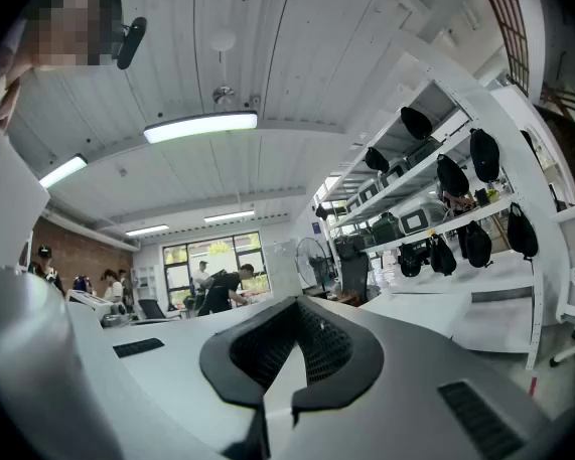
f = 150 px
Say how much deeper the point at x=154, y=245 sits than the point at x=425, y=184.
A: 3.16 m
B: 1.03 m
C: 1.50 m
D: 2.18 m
A: 3.16 m
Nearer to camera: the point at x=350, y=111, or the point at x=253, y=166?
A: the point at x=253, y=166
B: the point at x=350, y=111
B: the point at x=350, y=111
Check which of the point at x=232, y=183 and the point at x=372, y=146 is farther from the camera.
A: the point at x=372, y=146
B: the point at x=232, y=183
B: the point at x=232, y=183
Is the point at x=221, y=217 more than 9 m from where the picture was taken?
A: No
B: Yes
A: No
